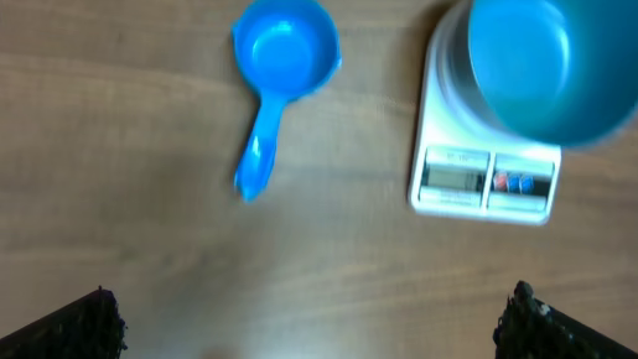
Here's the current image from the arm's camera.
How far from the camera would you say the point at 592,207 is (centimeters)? 44.2 centimeters, roughly.
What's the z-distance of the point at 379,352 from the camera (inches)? Maybe 16.0 inches.
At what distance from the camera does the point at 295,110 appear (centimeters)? Its depth is about 38.1 centimeters.
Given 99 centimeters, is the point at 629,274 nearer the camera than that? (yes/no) yes
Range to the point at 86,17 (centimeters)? Maybe 34.6 centimeters.
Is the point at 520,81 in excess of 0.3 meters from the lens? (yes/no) yes
